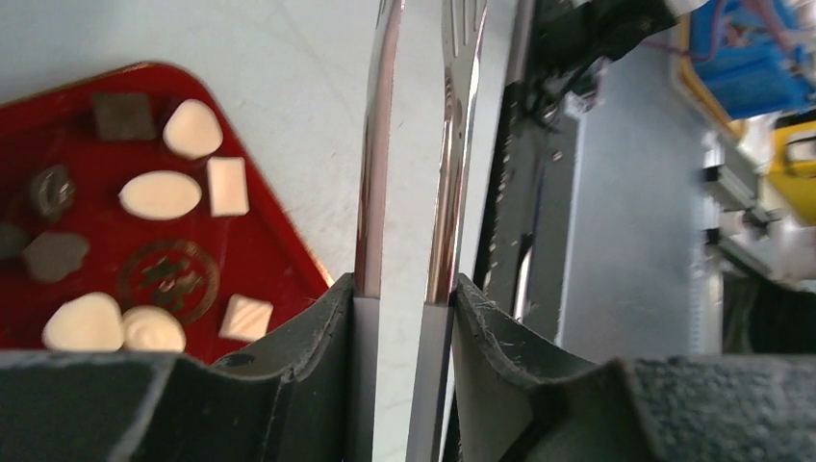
**What's the range from the camera to the red tray at (247,255)? No need to be exact.**
28 centimeters

**Lateral offset, tool tip to the red tray at (247,255)? No need to be exact.**
11 centimeters left

